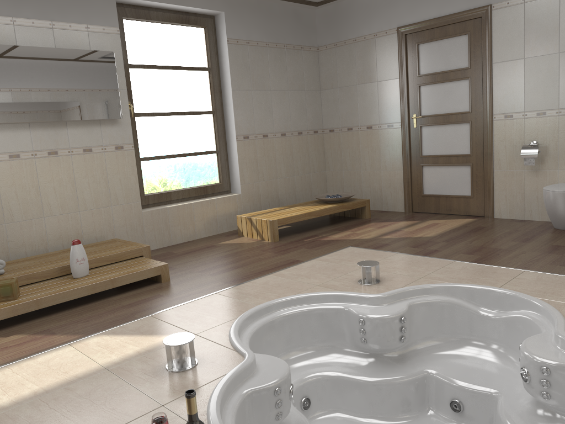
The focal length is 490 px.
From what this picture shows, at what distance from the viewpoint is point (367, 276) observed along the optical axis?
3.29 meters

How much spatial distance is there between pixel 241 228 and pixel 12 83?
248cm

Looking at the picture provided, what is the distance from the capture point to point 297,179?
631 centimetres

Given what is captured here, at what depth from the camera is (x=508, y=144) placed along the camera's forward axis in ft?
16.1

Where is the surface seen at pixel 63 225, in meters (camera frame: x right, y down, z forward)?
(-1.92, 0.12, 4.29)

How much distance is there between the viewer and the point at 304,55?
6.27 m

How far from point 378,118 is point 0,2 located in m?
4.01

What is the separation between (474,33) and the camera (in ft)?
16.3

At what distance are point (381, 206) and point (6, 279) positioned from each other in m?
4.26

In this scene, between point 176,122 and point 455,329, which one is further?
point 176,122

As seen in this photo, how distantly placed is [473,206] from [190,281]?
3.24m

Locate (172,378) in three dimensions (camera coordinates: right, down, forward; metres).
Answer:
(-0.49, 0.75, 2.19)

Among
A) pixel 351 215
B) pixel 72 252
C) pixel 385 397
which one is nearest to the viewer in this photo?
pixel 385 397

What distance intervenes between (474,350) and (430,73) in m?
3.39

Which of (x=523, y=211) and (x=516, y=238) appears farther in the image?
(x=523, y=211)

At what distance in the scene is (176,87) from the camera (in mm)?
5212

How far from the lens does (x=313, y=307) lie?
3086 millimetres

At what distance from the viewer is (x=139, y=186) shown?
4946 millimetres

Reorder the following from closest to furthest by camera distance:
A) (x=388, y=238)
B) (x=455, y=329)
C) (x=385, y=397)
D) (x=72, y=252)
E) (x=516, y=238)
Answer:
(x=385, y=397), (x=455, y=329), (x=72, y=252), (x=516, y=238), (x=388, y=238)

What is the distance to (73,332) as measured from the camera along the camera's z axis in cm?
285

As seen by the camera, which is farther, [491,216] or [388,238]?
[491,216]

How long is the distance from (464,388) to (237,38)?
433 cm

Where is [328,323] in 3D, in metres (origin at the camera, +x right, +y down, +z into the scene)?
(0.29, 0.70, 3.09)
